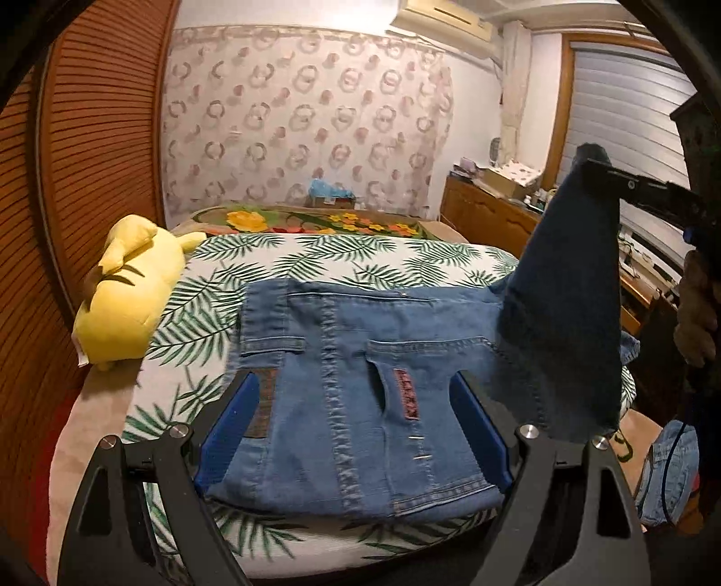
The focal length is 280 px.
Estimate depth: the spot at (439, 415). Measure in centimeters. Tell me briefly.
The estimated depth of the spot at (439, 415) from the camera is 19.9 cm.

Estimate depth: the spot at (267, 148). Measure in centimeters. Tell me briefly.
The estimated depth of the spot at (267, 148) from the camera is 168.2 cm.

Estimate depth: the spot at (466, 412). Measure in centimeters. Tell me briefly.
The estimated depth of the spot at (466, 412) from the camera is 9.1 cm.

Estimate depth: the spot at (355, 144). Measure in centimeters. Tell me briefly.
The estimated depth of the spot at (355, 144) from the camera is 182.8 cm.

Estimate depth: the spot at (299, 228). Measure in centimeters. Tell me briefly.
The estimated depth of the spot at (299, 228) from the camera is 114.5 cm.

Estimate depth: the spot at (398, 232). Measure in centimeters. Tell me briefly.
The estimated depth of the spot at (398, 232) from the camera is 133.9 cm.

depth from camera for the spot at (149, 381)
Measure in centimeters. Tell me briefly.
Looking through the camera, the spot at (149, 381) is about 18.9 cm away.

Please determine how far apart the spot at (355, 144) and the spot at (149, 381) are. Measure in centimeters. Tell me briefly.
The 3D distance between the spot at (355, 144) and the spot at (149, 381) comes to 206.7 cm.

